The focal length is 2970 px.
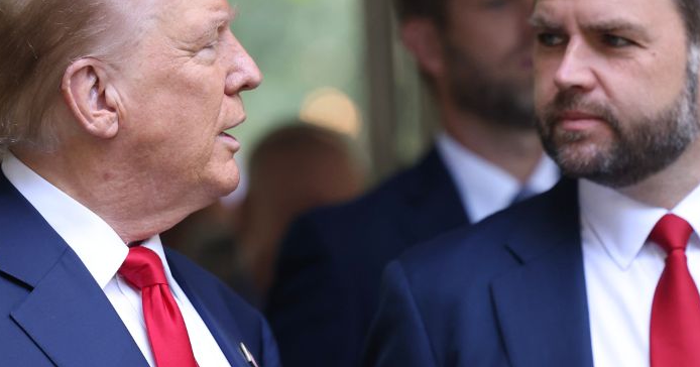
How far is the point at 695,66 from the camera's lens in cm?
566

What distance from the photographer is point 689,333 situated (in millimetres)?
5276

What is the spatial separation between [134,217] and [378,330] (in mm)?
1049

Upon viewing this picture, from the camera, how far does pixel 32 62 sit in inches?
184

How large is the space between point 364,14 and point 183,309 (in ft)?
29.2

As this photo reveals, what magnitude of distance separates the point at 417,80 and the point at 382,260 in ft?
20.4

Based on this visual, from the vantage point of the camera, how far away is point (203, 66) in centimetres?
486

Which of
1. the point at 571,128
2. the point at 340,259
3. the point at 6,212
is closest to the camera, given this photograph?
the point at 6,212

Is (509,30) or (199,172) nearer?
(199,172)

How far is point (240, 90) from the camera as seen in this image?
5058 mm

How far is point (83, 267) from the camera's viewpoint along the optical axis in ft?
15.1

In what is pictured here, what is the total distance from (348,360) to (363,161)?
8.22m

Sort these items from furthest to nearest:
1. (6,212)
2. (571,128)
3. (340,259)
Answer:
(340,259)
(571,128)
(6,212)

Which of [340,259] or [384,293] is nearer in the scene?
[384,293]

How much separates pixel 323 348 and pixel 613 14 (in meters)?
1.80

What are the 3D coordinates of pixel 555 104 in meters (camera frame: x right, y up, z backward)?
(0.38, 0.15, -5.52)

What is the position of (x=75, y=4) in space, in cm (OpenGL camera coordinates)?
(-43, 28, -464)

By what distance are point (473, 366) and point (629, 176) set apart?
47cm

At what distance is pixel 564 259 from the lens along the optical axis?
5.63m

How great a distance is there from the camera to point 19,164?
4796mm

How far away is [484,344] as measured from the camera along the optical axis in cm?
548

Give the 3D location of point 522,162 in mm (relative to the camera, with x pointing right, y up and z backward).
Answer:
(447, 53, -7684)

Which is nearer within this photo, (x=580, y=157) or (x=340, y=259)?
(x=580, y=157)
